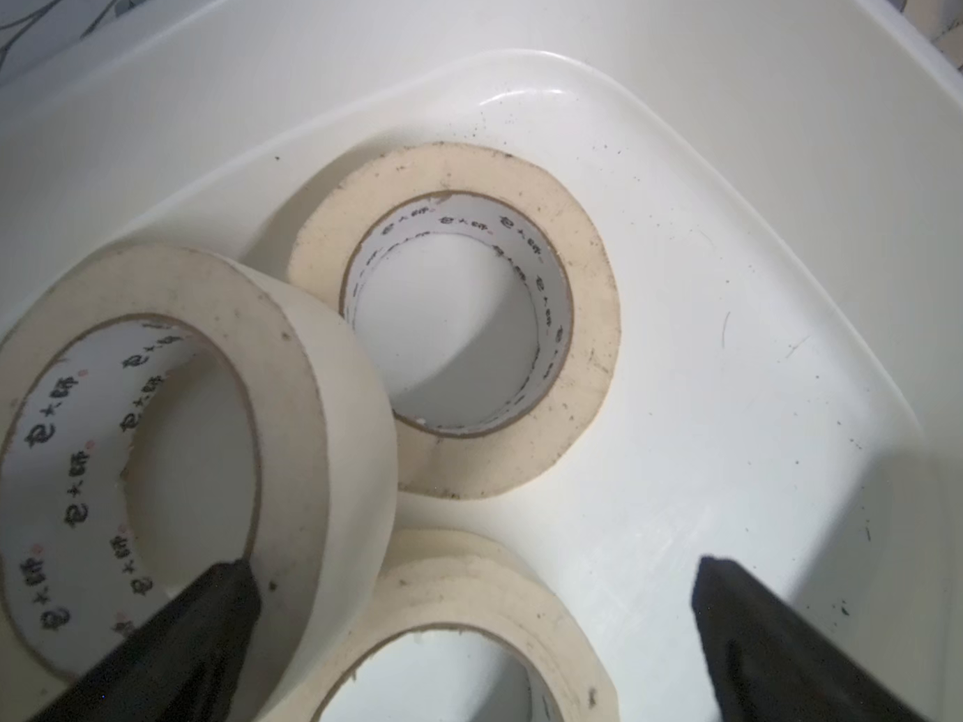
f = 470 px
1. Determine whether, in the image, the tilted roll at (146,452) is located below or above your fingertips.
The tilted roll at (146,452) appears above the fingertips in the image.
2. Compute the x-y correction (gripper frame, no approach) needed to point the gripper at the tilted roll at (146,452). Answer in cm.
Shift 11.0 cm to the left and 2.3 cm down.
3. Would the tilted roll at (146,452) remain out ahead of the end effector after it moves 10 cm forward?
no
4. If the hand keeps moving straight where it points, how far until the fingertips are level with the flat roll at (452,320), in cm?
Approx. 11.3 cm.
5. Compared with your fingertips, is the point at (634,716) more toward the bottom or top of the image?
The point at (634,716) is closer to the bottom edge than the fingertips.
